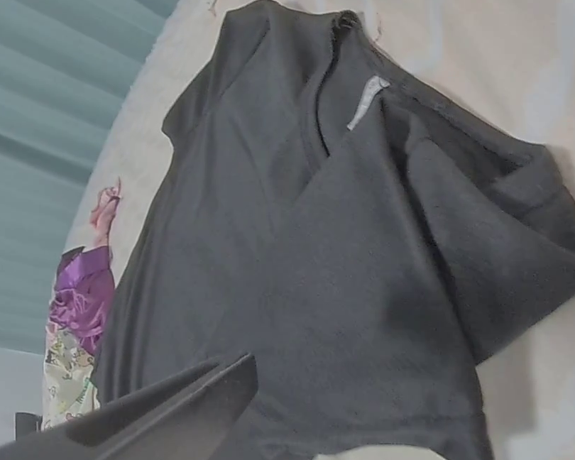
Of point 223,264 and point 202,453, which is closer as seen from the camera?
point 202,453

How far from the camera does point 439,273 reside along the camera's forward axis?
0.116 metres

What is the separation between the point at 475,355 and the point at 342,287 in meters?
0.064

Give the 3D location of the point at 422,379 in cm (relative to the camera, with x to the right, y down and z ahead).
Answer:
(4.2, 5.2, 11.6)

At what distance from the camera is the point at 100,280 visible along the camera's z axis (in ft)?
1.936

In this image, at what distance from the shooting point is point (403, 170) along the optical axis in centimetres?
14.0

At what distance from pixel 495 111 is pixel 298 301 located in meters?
0.121

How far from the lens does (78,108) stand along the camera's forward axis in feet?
5.165

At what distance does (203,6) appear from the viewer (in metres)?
0.636

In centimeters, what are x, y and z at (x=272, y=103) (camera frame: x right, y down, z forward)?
(-1.3, -8.6, 25.1)

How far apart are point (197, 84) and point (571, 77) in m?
0.368

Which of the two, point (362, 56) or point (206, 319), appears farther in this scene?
point (206, 319)

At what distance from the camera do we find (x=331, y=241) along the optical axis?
163mm

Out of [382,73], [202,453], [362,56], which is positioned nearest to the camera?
[202,453]

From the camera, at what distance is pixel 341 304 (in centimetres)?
15.4

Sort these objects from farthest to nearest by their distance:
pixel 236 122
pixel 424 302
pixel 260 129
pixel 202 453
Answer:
pixel 236 122, pixel 260 129, pixel 424 302, pixel 202 453

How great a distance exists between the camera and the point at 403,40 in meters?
0.170

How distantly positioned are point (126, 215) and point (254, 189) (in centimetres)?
44.0

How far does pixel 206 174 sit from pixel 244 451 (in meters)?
0.209

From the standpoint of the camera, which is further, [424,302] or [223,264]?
[223,264]

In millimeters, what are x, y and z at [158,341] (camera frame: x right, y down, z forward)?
(-121, 102, 347)

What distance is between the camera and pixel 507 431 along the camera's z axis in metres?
0.095

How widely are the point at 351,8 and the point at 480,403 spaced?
235 mm
